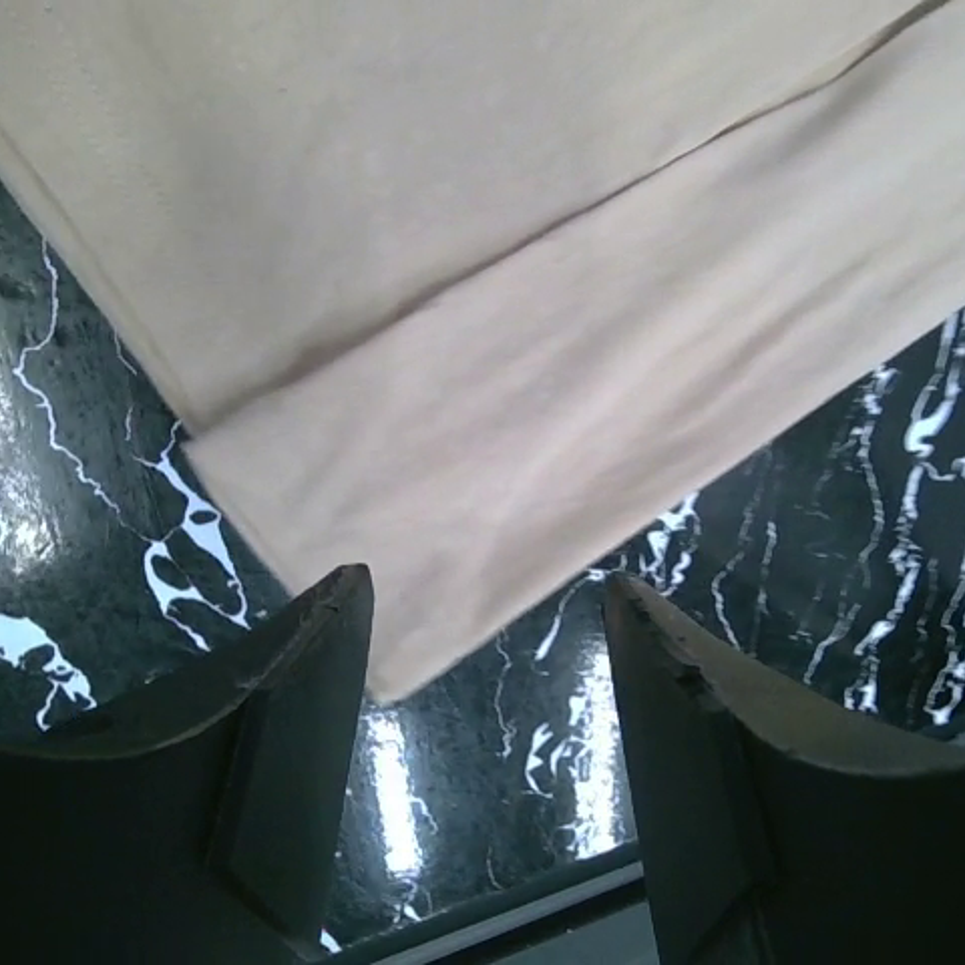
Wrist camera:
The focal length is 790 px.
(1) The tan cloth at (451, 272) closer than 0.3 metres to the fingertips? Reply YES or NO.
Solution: YES
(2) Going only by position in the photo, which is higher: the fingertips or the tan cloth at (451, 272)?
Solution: the tan cloth at (451, 272)
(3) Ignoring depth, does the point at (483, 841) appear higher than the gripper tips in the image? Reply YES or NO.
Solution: NO
